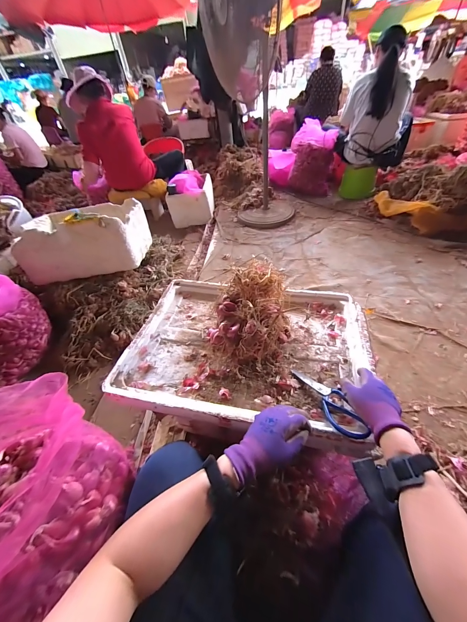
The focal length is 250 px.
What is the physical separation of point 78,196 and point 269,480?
9.118 ft

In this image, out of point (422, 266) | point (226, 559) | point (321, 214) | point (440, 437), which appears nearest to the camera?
point (226, 559)

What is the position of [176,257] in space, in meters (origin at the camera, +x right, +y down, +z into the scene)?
(-0.366, -0.345, 1.594)

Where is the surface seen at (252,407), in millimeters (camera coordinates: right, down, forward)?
(40, 201, 519)

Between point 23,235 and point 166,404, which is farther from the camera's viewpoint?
point 23,235

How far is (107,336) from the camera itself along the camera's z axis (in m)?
1.138

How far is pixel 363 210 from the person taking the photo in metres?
1.801

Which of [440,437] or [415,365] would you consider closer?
[440,437]

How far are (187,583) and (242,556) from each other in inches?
6.89

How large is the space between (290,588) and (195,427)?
43.1cm

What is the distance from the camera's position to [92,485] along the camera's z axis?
43.9cm

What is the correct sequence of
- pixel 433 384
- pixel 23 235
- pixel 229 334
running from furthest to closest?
pixel 23 235
pixel 433 384
pixel 229 334

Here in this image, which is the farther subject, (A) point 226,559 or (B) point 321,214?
(B) point 321,214

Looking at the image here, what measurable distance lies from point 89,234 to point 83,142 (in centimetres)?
100.8

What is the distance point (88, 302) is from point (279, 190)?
1831mm

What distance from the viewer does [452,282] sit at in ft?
4.012

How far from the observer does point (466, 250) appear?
137.3cm

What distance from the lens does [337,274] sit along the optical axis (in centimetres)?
134.7

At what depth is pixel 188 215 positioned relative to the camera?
1.919 m

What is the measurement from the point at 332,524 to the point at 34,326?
4.019ft

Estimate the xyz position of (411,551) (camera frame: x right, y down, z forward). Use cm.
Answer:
(21.6, 29.2, 30.2)

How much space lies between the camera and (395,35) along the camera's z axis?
59.22 inches

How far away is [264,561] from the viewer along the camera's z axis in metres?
0.451
